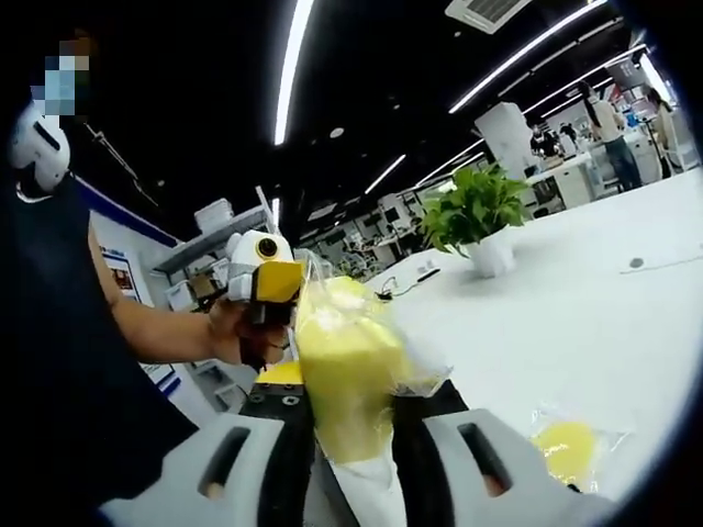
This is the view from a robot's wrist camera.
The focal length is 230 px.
Operator: depth of the spot at (413, 194)
Options: 1.7 m | 9.5 m | 5.3 m | 3.0 m
Robot: 5.3 m
Operator: The spot at (167, 291) is less than 4 m from camera, true?
Options: Yes | No
Robot: Yes
Operator: What's the distance to the spot at (503, 366) from the camera position?
Options: 0.6 m | 0.3 m
Robot: 0.3 m
Operator: Find out if the spot at (488, 146) is farther than 8.9 m from the camera
Options: No | Yes
Robot: No
